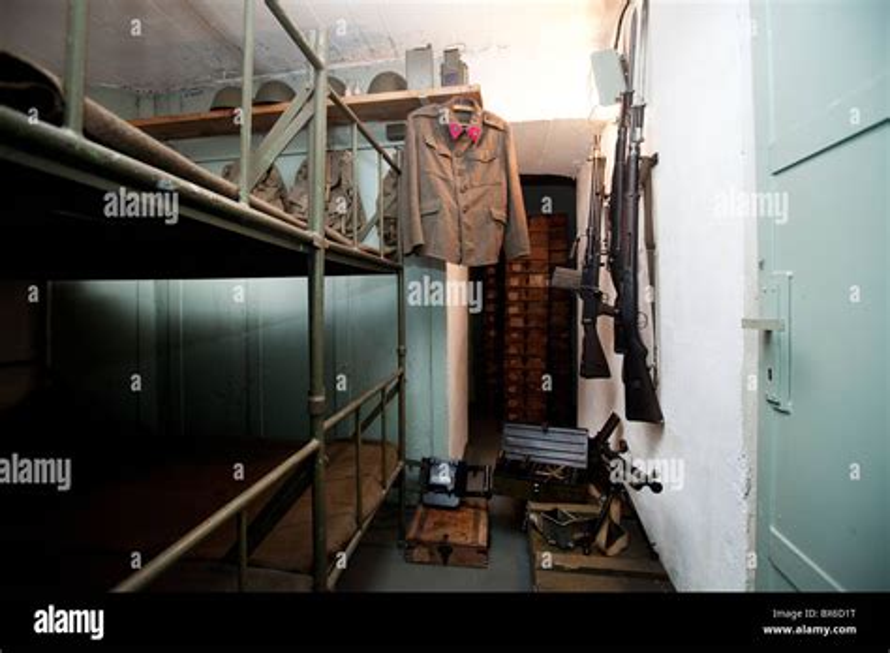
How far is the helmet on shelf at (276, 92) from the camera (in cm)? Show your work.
Edges: (254, 97), (295, 93)
True span ≈ 30.7 cm
Span in the image = √((295 − 254)² + (97 − 93)²) = 41 px
Focal length ≈ 390 px
Depth = focal length × true span / span in the image = 390 × 30.7 / 41 = 292.0 cm
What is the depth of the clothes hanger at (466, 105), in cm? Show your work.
Edges: (451, 103), (479, 105)
True span ≈ 17.2 cm
Span in the image = √((479 − 451)² + (105 − 103)²) = 28 px
Depth = focal length × true span / span in the image = 390 × 17.2 / 28 = 239.6 cm
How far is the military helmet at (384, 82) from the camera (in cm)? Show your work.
Edges: (367, 88), (407, 84)
True span ≈ 28.4 cm
Span in the image = √((407 − 367)² + (88 − 84)²) = 40 px
Depth = focal length × true span / span in the image = 390 × 28.4 / 40 = 276.9 cm
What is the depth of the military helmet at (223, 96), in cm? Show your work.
Edges: (212, 98), (242, 98)
True span ≈ 21.8 cm
Span in the image = 242 − 212 = 30 px
Depth = focal length × true span / span in the image = 390 × 21.8 / 30 = 283.4 cm
